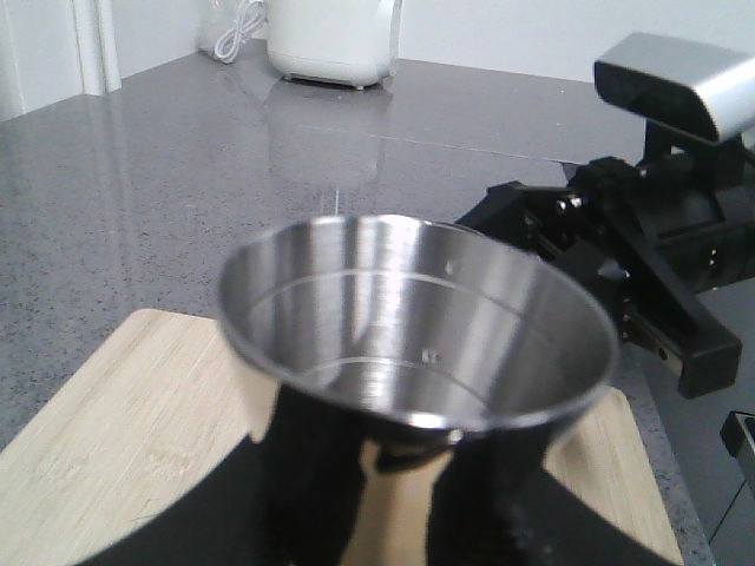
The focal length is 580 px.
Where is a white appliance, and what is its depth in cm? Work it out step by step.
Pixel: (342, 41)
Opposite edges: (268, 44), (396, 44)
Span in pixels = 396 - 268 = 128 px
Real span ≈ 20.4 cm
Distance from the camera = focal length · real span / span in pixels = 580 · 20.4 / 128 = 92.4 cm
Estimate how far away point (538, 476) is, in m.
0.082
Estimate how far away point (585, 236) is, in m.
0.259
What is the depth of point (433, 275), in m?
0.112
